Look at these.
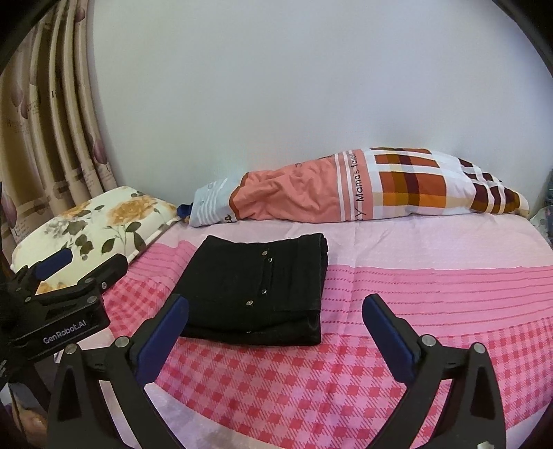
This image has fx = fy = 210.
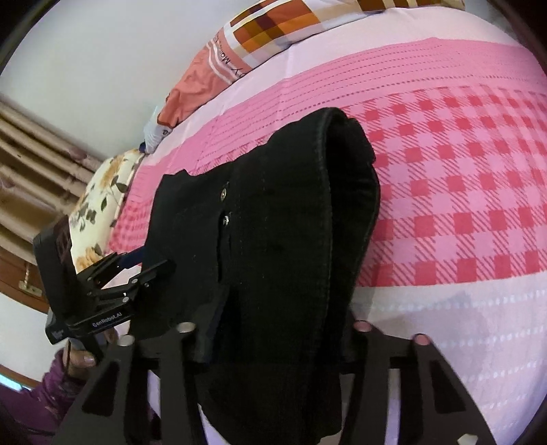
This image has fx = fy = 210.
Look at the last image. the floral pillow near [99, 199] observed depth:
60.4 cm
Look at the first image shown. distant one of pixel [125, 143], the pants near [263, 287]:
Pixel [125, 143]
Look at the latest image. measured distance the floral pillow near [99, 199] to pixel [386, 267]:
90.6 cm
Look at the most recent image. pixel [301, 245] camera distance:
8.6 cm
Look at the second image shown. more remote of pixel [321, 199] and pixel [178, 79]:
Pixel [178, 79]
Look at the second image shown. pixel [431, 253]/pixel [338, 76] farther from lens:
Pixel [338, 76]
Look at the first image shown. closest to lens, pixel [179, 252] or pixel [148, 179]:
Pixel [179, 252]
